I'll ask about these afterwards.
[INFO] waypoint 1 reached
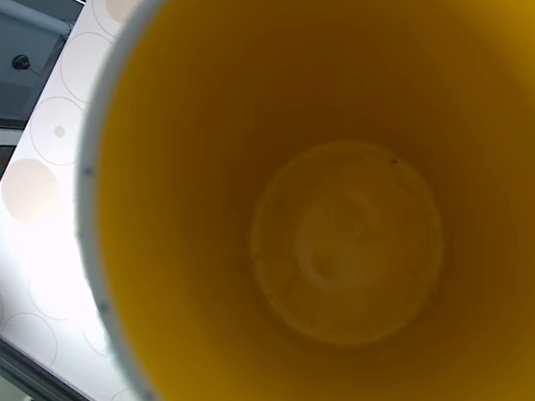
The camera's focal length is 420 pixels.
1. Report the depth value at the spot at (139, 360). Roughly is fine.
That's 60 millimeters.
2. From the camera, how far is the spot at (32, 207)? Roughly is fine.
Roughly 836 millimeters from the viewpoint.
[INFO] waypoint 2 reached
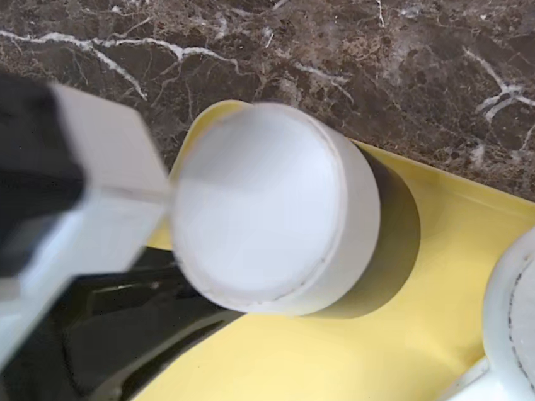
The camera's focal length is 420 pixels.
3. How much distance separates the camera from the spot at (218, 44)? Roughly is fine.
Around 380 millimeters.
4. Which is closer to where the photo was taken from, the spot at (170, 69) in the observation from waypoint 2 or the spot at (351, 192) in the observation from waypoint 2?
The spot at (351, 192) in the observation from waypoint 2 is closer to the camera.
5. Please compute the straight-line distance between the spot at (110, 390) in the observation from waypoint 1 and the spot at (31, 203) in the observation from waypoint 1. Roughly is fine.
I get 323 millimeters.
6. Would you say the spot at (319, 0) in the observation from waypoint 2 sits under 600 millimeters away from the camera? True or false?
True
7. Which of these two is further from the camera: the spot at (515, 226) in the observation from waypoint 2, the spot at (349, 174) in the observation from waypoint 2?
I'd go with the spot at (515, 226) in the observation from waypoint 2.
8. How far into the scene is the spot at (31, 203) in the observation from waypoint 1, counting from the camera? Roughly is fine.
I'd estimate 836 millimeters.
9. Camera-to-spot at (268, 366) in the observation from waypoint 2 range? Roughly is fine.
294 millimeters, roughly.
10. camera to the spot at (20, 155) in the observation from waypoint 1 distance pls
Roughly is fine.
Close to 833 millimeters.
